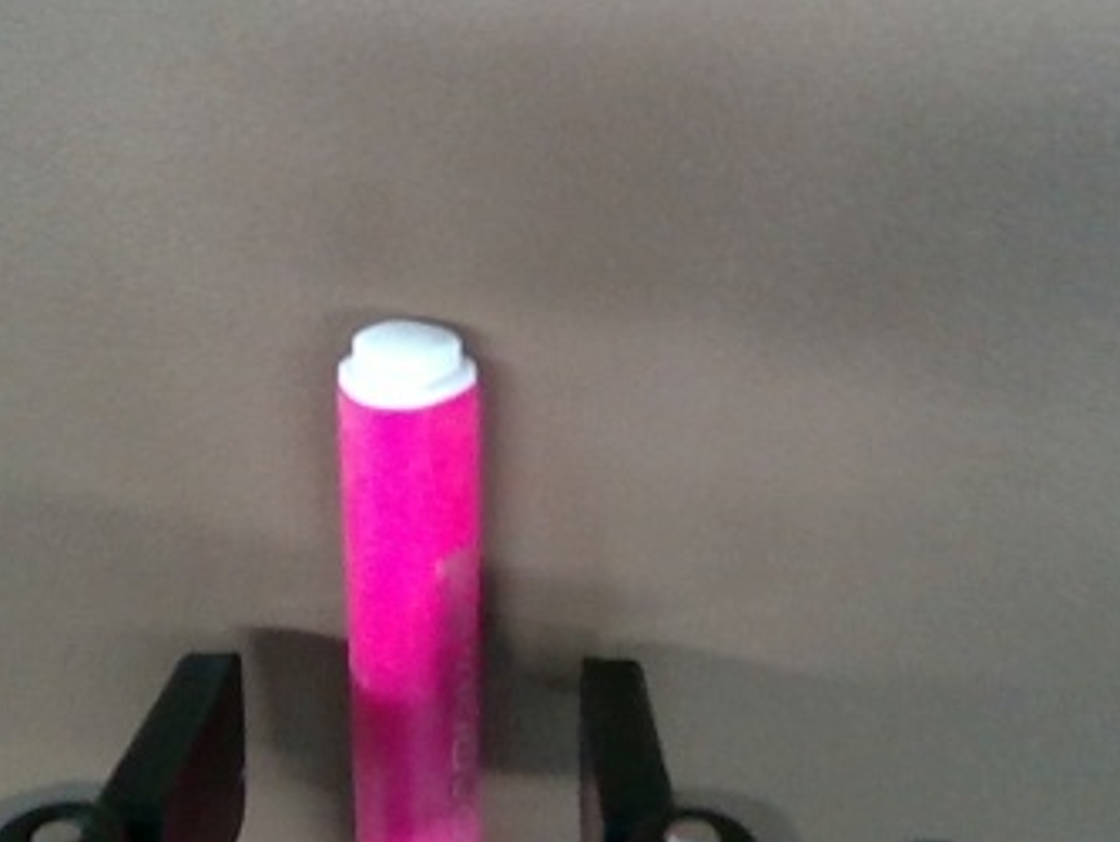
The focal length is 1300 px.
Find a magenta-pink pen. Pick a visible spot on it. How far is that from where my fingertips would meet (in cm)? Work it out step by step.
Where the fingertips would meet: at (419, 736), depth: about 16.4 cm
Magenta-pink pen: at (407, 558), depth: about 14.1 cm
Ahead = object depth - fingertip depth = 14.1 - 16.4 = -2.3 cm
Right of the fingertips: about 0.0 cm
Down from the fingertips: about -2.8 cm
Total distance = sqrt(ahead^2 + right^2 + down^2) = sqrt((-2.3)^2 + 0.0^2 + (-2.8)^2) = 3.6 cm
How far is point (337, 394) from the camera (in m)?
0.141
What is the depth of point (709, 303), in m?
0.145
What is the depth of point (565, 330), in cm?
14.7
